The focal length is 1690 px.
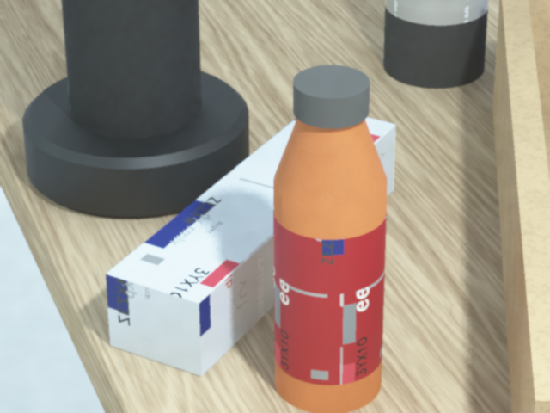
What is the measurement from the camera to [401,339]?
29.83 inches

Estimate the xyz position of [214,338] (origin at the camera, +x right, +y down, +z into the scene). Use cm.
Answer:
(-2.6, 5.7, 73.5)

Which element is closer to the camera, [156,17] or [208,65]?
[156,17]

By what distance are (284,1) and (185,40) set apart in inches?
10.20

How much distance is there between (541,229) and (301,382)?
118 mm

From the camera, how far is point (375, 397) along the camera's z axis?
720 mm

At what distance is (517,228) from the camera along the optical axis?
714 mm

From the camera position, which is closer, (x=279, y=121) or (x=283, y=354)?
(x=283, y=354)

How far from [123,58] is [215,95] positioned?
0.077m

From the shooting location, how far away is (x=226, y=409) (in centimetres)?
71.3

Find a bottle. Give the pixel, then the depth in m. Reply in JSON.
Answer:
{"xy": [329, 247], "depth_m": 0.669}

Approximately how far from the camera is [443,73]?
973mm

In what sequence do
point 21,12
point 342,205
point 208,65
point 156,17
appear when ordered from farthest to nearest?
point 21,12
point 208,65
point 156,17
point 342,205

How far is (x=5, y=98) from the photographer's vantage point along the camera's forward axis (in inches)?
38.23

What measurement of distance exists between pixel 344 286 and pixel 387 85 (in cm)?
32.2

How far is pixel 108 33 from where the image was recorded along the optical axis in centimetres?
82.4

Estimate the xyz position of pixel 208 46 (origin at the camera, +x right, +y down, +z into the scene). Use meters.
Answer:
(-0.041, -0.097, 1.031)

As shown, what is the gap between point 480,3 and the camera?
0.963m
